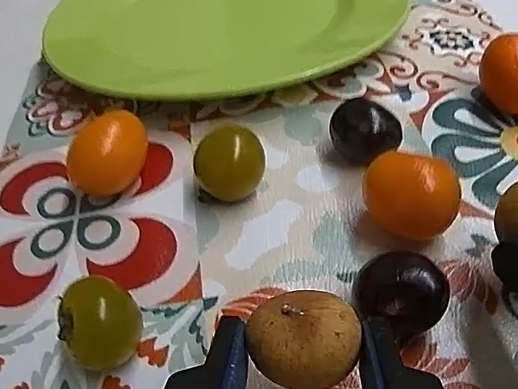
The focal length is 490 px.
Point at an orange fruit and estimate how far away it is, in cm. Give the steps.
Location: (412, 194)
Opposite edges: (362, 188), (459, 205)
Apparent span = sqrt((459 - 362)^2 + (205 - 188)^2) = 98 px
Real span: about 3.3 cm
Distance from the camera = focal length * real span / apparent span = 490 * 3.3 / 98 = 16.5 cm
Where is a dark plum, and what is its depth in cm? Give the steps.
Location: (363, 130)
Opposite edges: (333, 145), (391, 113)
Apparent span = sqrt((391 - 333)^2 + (145 - 113)^2) = 66 px
Real span: about 2.7 cm
Distance from the camera = focal length * real span / apparent span = 490 * 2.7 / 66 = 20.0 cm
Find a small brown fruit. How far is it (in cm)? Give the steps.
Location: (306, 335)
Opposite edges: (247, 341), (360, 341)
Apparent span = 360 - 247 = 113 px
Real span: about 2.7 cm
Distance from the camera = focal length * real span / apparent span = 490 * 2.7 / 113 = 11.7 cm
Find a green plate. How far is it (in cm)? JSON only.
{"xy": [230, 11], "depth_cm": 27.6}
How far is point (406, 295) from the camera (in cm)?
13.7
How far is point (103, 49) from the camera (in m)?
0.243
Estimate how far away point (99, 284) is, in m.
0.136
